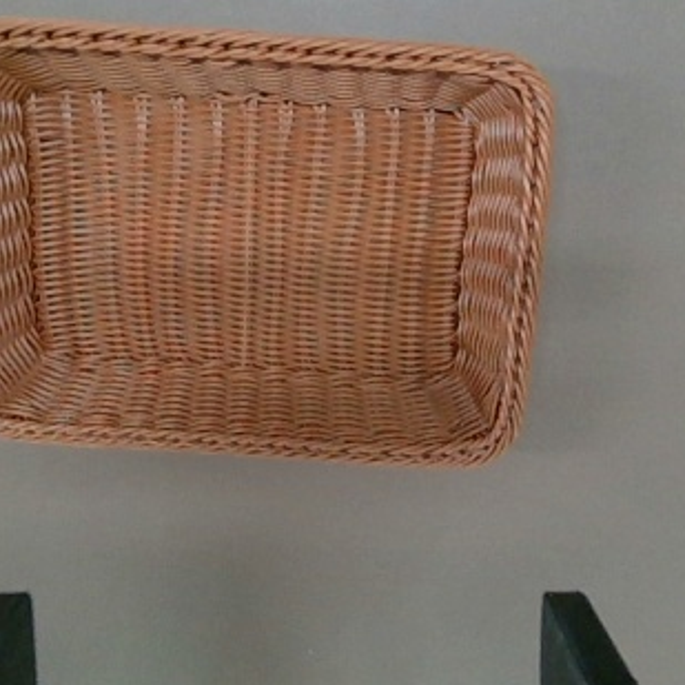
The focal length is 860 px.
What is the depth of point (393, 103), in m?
0.518
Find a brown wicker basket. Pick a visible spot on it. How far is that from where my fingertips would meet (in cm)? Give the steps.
Where the fingertips would meet: pixel (289, 611), depth ≈ 16.4 cm
Brown wicker basket: pixel (216, 242), depth ≈ 55.0 cm
Ahead = object depth - fingertip depth = 55.0 - 16.4 = 38.6 cm
Right of the fingertips ≈ -7.1 cm
Down from the fingertips ≈ -9.0 cm
Total distance = √(ahead² + right² + down²) = √(38.6² + (-7.1)² + (-9.0)²) = 40.3 cm
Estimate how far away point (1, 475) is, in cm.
59.6
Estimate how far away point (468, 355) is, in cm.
55.5
